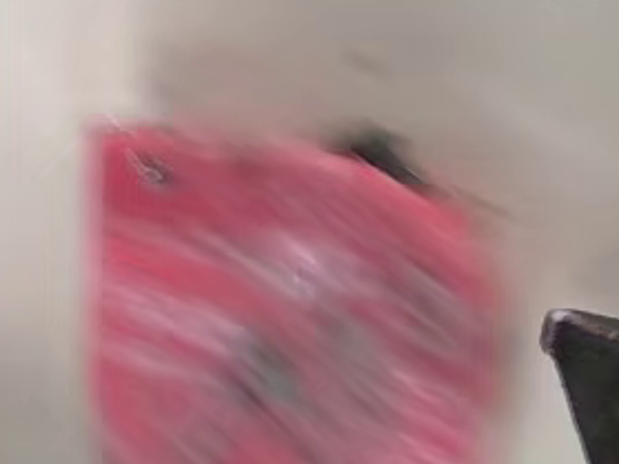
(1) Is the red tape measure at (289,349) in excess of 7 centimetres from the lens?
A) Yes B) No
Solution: A) Yes
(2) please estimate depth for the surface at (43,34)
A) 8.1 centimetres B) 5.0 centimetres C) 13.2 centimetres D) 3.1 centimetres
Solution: C) 13.2 centimetres
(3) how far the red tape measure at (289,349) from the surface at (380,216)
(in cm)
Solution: 1.9 centimetres
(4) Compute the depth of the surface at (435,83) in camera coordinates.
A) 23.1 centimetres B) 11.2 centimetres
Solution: B) 11.2 centimetres
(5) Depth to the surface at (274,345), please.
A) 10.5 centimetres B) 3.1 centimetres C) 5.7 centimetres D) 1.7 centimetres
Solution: A) 10.5 centimetres
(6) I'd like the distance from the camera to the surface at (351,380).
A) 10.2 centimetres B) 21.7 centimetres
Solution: A) 10.2 centimetres
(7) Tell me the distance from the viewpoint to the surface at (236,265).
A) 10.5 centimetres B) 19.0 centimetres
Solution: A) 10.5 centimetres
